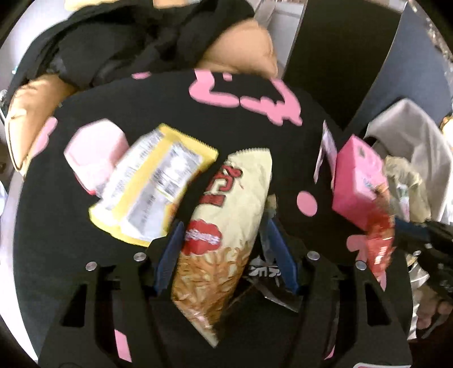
Do you know how wide the cream noodle-snack bag seen at (238, 181) is?
Options: 16 centimeters | 5 centimeters | 9 centimeters | 30 centimeters
5 centimeters
Estimate the true distance between the cream noodle-snack bag seen at (238, 181) and the pink hexagonal box seen at (93, 153).
Options: 7 centimeters | 12 centimeters
12 centimeters
Calculate the distance from the yellow packet seen at (158, 187) to the black wrapper seen at (266, 275).
Options: 36 centimeters | 65 centimeters | 20 centimeters | 11 centimeters
11 centimeters
Where along the depth axis is the pink hexagonal box seen at (93, 153), counting from the camera?
Options: 4 centimeters | 2 centimeters | 7 centimeters | 11 centimeters
11 centimeters
